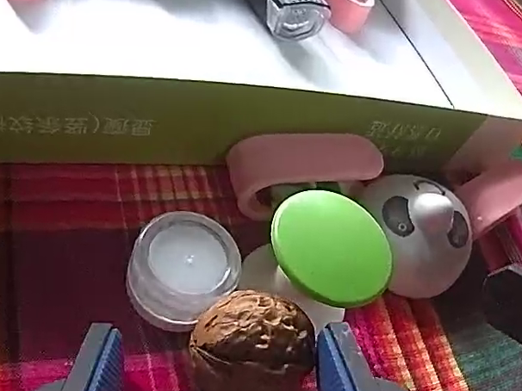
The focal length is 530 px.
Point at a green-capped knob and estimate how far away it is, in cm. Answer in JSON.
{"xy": [332, 245], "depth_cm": 12.8}
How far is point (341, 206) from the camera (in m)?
0.137
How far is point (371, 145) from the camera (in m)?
0.165
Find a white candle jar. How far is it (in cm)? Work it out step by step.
Pixel: (185, 269)
Endpoints: (133, 307), (223, 227)
Size in the image = √((223 - 133)² + (307 - 227)²) = 120 px
Real size ≈ 3.0 cm
Distance from the camera = focal length · real size / size in the image = 530 · 3.0 / 120 = 13.2 cm
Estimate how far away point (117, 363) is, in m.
0.117
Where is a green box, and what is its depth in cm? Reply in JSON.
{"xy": [177, 125], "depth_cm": 14.9}
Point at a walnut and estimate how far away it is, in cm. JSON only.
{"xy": [254, 349], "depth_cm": 10.8}
